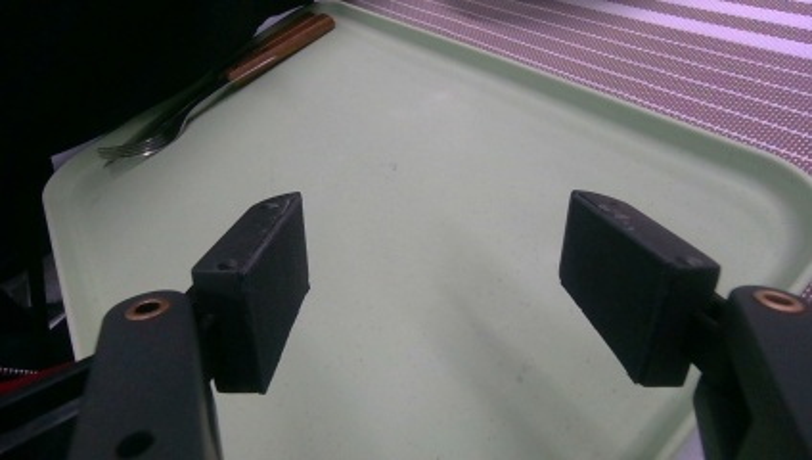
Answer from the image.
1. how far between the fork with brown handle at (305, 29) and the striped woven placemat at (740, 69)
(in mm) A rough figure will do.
~293 mm
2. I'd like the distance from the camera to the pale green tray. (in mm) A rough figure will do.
Looks like 215 mm.
